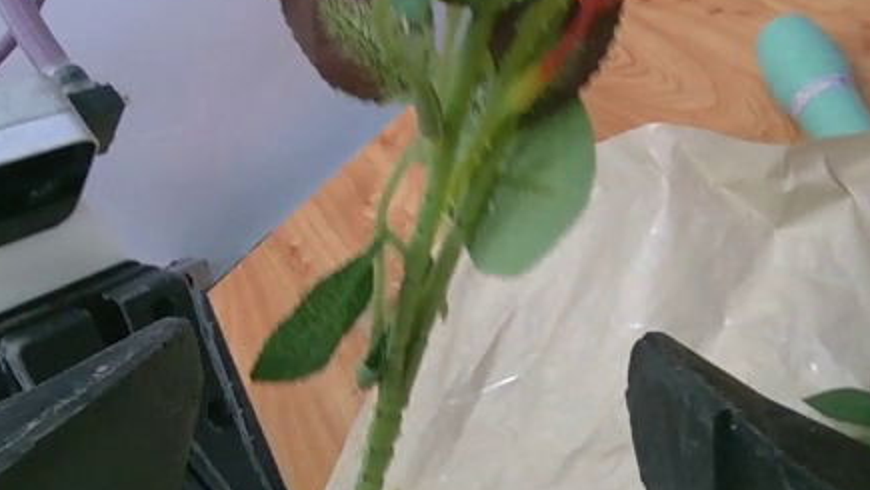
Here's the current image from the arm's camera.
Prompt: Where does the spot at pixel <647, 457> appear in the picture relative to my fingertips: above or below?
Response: Below.

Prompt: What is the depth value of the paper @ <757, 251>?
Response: 44.9 centimetres.

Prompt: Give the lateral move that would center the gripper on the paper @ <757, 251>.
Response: Right: 16.9 centimetres.

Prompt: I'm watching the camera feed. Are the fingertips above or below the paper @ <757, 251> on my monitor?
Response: Below.

